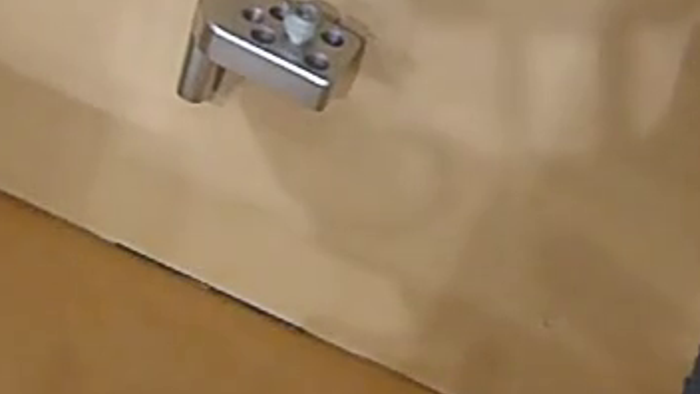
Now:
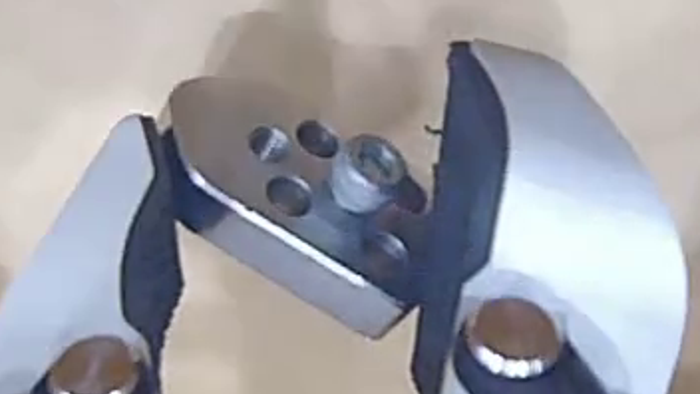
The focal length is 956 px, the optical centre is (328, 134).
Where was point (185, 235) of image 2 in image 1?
[235, 67]
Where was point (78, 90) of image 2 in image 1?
out of view
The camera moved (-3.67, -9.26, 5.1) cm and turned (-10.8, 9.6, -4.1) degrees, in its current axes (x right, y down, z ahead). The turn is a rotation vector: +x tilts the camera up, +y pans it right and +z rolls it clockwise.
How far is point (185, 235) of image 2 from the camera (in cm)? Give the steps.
In image 1: (235, 67)
Lens distortion: small
Without the rotation = (235, 67) rotated by (10.8, -9.6, 4.1) degrees = (75, -137)
Parallax in y = -137 - 235 = -372 px
Pixels from centre = -137 - 134 = -271 px
Depth = (focal length · move down - pixels from centre · move ahead) / parallax = (956 · (-9.26) - (-271) · 5.1) / (-372) = (-8852.56 - (-1382.1)) / (-372) = -7470.46 / (-372) = 20.1 cm
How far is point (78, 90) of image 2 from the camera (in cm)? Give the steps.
In image 1: out of view, so can't triangulate
Depth by eye ≈ 18.7 cm
